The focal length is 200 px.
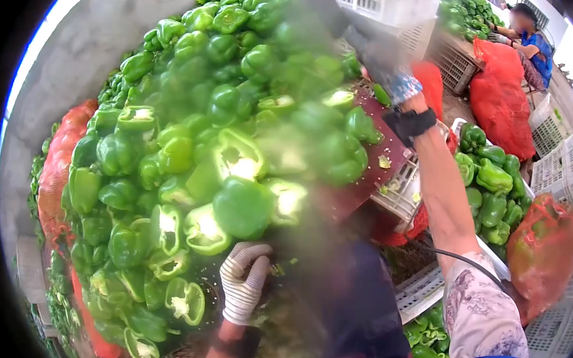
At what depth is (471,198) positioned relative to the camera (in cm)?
37.8

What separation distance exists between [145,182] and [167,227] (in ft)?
0.34

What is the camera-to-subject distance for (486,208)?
1.110 feet

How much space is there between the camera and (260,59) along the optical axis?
0.38 meters

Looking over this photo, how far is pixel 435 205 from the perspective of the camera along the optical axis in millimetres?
224

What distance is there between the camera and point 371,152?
0.39m

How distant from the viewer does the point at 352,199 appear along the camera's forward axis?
1.230 feet

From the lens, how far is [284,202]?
33.8cm

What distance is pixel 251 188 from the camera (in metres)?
0.33

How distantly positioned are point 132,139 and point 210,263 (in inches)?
14.23

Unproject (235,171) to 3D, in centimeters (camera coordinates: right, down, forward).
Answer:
(-8.6, -1.4, 34.0)

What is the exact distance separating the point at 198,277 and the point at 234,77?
45.4 centimetres

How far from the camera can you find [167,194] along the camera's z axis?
334 mm

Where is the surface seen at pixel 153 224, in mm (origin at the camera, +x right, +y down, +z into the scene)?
(-268, 87, 335)

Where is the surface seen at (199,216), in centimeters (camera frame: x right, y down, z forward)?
(-16.1, 6.8, 35.0)
